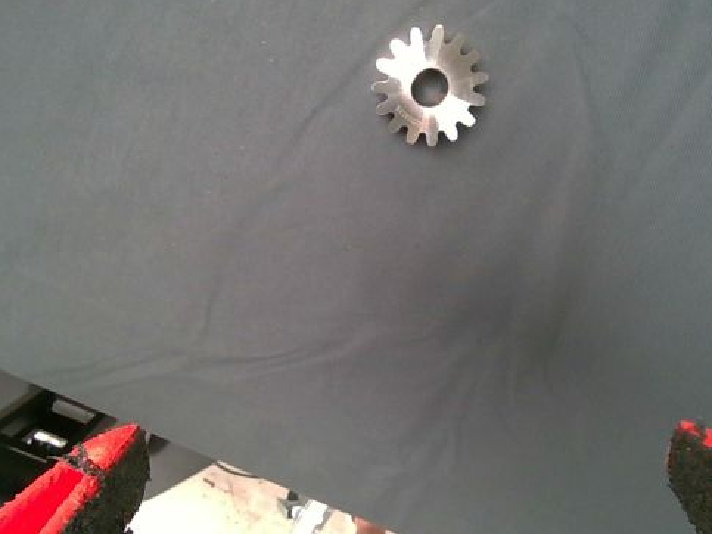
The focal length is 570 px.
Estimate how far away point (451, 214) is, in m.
0.306
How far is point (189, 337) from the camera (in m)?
0.335
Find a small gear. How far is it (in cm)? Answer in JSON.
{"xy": [435, 62], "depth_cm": 26.4}
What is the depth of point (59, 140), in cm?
28.9
